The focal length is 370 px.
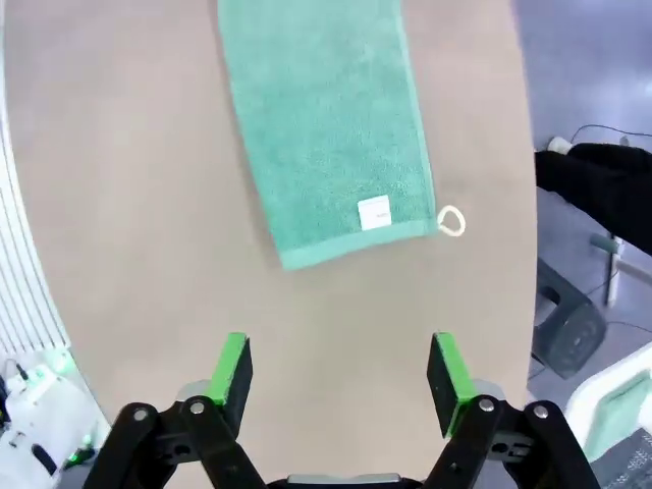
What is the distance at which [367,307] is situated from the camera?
406 mm

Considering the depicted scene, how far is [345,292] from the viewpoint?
398 mm

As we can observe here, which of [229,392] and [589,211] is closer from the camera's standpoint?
[229,392]

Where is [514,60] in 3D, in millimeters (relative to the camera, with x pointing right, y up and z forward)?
(211, 216, 340)

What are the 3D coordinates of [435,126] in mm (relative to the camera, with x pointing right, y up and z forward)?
(111, 129, 355)

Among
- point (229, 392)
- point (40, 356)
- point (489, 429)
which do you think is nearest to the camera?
point (489, 429)

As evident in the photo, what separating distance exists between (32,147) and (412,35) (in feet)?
1.412

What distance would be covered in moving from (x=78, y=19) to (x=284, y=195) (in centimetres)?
31.0

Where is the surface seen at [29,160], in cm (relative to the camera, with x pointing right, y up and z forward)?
(-33.9, 10.4, 31.1)

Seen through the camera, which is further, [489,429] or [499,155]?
[499,155]

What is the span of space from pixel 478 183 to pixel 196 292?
12.95 inches

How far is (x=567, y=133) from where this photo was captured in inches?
50.57

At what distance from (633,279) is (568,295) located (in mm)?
1017

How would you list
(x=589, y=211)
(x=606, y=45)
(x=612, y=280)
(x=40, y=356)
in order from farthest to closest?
(x=612, y=280) > (x=606, y=45) > (x=589, y=211) > (x=40, y=356)

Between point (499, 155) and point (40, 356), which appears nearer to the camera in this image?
point (499, 155)

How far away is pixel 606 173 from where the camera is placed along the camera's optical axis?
79.7cm

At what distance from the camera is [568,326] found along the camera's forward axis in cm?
103.9

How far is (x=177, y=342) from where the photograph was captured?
0.394 meters

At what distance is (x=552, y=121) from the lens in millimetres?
1264

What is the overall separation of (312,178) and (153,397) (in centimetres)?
33.7

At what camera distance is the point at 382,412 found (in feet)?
1.490

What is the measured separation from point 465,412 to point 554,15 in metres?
1.748

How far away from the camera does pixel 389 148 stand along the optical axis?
356 mm
